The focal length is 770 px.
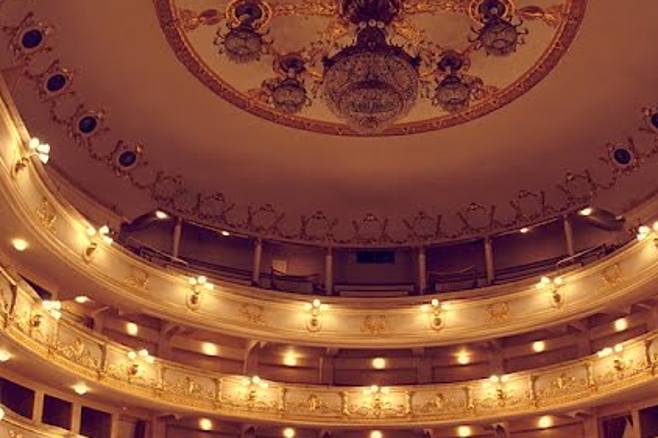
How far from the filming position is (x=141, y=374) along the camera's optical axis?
59.3ft

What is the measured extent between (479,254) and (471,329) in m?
3.50

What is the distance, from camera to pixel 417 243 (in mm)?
23166

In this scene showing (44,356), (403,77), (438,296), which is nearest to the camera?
(403,77)

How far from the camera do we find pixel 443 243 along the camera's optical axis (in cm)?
2299

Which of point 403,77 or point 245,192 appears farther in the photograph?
point 245,192

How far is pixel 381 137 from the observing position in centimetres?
1956

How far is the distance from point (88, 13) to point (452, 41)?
23.6ft

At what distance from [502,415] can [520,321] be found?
2.52 meters

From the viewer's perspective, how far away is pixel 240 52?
14.0 meters

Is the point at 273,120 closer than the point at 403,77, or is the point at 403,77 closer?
the point at 403,77

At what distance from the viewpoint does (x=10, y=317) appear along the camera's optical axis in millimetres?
13989

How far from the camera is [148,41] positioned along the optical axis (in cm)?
1624

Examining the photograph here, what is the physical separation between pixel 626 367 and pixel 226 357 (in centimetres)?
1077

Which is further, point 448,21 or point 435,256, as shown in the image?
point 435,256

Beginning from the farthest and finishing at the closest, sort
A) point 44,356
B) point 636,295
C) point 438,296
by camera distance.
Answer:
point 438,296 → point 636,295 → point 44,356

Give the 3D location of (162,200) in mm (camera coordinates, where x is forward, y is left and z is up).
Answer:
(20863, 4352, 433)

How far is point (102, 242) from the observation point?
17618 millimetres

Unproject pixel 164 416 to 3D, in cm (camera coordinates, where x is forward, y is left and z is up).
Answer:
(1977, 424, -515)

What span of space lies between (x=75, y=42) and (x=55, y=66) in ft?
2.33

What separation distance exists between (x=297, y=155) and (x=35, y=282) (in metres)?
7.01

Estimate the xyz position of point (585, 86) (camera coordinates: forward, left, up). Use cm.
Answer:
(1701, -565, 287)

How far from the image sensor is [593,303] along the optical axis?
18.6 meters
